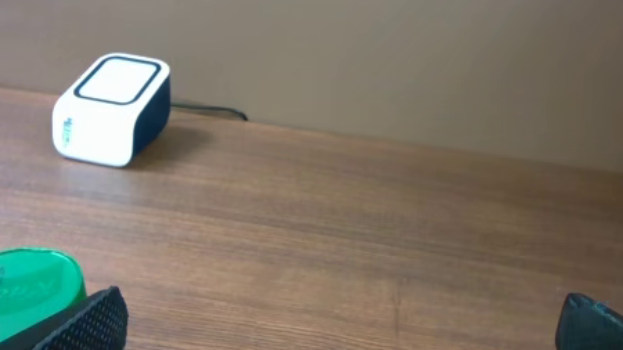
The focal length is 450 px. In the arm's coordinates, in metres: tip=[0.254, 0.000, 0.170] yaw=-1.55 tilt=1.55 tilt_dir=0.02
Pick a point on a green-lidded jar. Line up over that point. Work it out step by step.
Green-lidded jar: at (15, 287)
Where the gripper would land: below the image
Gap right in the image: about -0.144 m
Gap up in the image: about 0.093 m
Image right, in the arm's axes = (cos(yaw), sin(yaw)) = (cos(-1.55), sin(-1.55)) = (0.021, -1.000)
Image up, in the arm's axes = (-sin(yaw), cos(yaw)) = (1.000, 0.021)
Move = gap right * image right + gap up * image up = -0.144 * (0.021, -1.000) + 0.093 * (1.000, 0.021) = (0.090, 0.146) m
New position = tip + move = (0.254, 0.000) + (0.090, 0.146) = (0.344, 0.146) m
Length of the move = sqrt(0.090^2 + 0.146^2) = 0.172 m
Lined up already (within 0.02 m)? 0.172 >= 0.02, so no
